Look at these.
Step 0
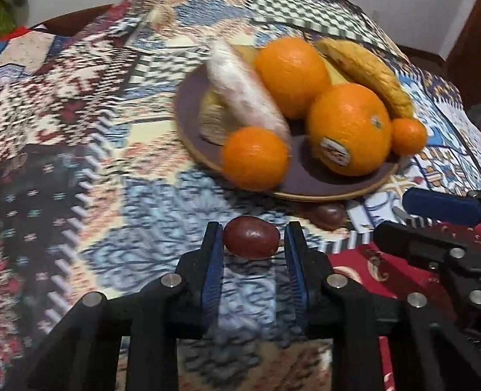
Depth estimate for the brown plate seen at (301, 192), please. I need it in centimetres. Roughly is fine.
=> About 16 centimeters.
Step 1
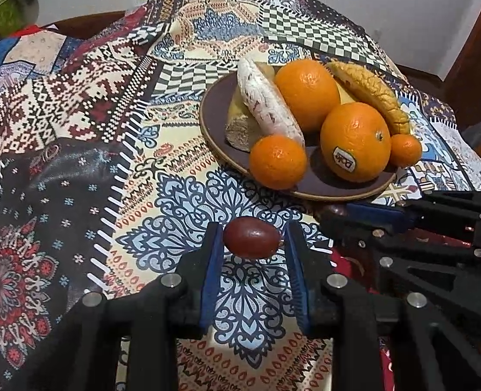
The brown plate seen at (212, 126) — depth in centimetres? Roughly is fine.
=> About 22 centimeters.
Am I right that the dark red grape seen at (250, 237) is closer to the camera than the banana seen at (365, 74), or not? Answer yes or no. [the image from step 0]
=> Yes.
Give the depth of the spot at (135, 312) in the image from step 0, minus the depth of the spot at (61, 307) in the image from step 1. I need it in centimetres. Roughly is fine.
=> -4 centimeters.
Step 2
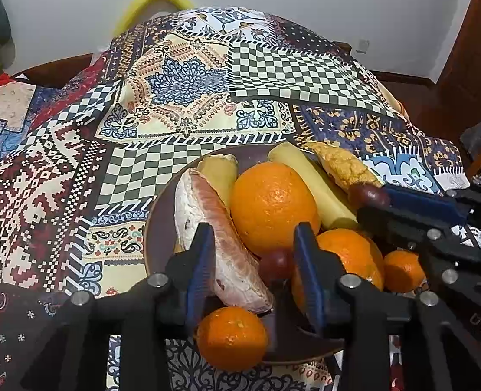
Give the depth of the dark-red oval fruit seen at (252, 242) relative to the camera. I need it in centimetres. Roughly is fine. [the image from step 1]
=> About 12 centimeters.
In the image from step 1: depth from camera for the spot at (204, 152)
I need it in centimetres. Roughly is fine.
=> About 20 centimeters.
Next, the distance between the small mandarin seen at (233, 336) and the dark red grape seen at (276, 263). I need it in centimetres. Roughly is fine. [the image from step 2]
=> About 5 centimeters.
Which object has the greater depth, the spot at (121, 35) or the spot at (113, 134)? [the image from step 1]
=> The spot at (121, 35).
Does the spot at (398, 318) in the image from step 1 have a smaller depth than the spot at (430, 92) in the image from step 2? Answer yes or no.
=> Yes.
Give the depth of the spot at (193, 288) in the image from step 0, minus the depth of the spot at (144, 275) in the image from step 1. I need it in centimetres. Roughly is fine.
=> -6 centimeters.
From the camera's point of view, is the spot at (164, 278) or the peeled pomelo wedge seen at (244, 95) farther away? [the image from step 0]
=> The peeled pomelo wedge seen at (244, 95).
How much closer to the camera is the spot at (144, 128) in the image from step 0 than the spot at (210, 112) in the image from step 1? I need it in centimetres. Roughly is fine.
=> 4 centimeters.
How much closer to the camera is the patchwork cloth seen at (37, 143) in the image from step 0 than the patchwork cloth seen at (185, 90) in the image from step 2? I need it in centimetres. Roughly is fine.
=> 19 centimeters.
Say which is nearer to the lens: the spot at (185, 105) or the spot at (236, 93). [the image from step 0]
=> The spot at (236, 93).
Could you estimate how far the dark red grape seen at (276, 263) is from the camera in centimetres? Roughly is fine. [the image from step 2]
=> About 15 centimeters.
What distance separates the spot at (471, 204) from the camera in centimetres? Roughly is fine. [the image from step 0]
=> About 11 centimeters.
